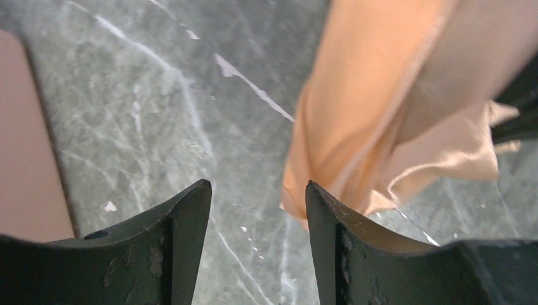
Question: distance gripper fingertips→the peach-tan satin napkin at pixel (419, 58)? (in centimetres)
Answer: 13.7

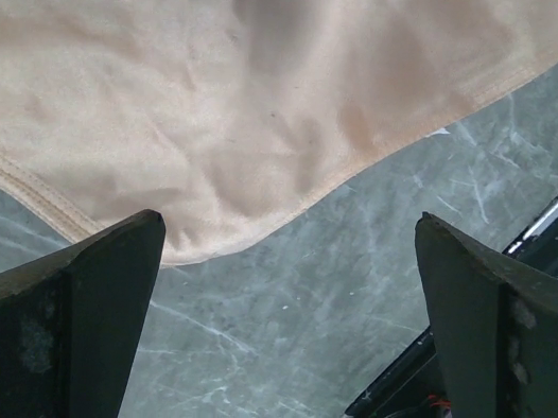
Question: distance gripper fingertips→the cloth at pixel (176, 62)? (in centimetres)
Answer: 8.9

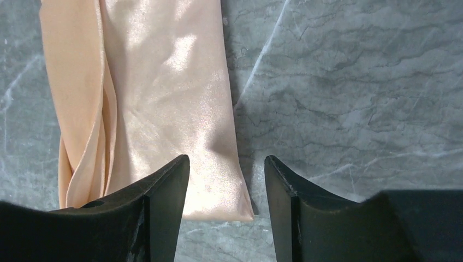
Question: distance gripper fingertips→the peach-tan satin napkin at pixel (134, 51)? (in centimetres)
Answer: 12.1

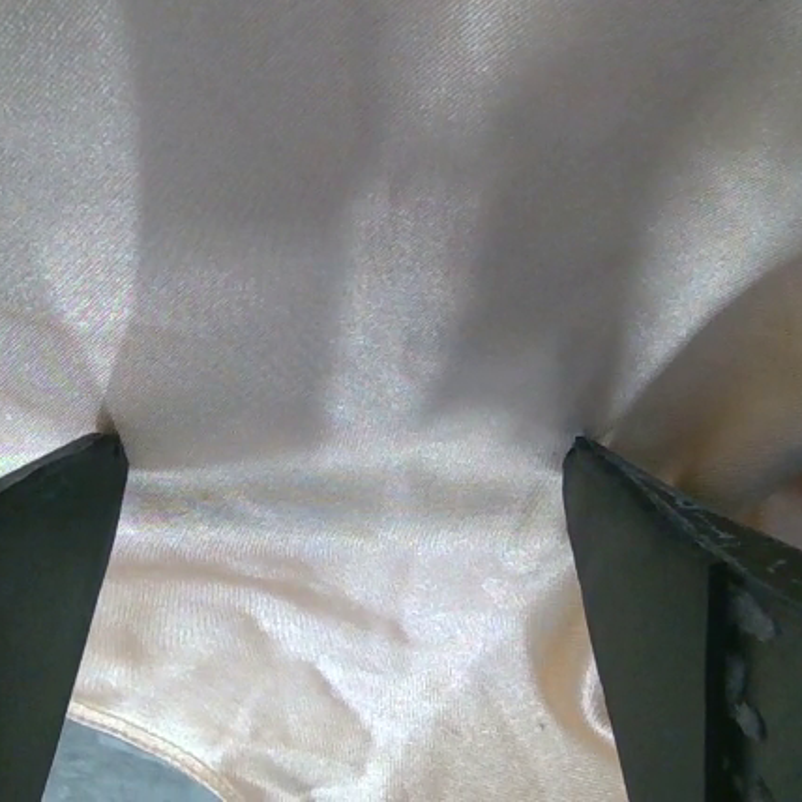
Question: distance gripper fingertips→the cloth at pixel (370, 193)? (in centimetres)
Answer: 5.3

